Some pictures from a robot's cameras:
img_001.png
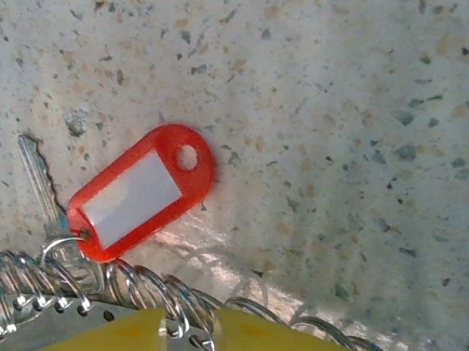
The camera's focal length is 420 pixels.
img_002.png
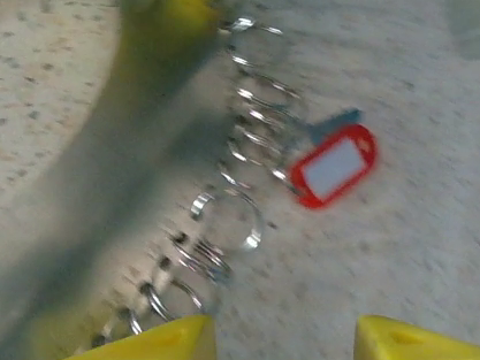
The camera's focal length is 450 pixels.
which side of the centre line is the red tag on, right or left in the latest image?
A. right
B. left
A
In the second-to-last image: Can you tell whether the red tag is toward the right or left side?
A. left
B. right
A
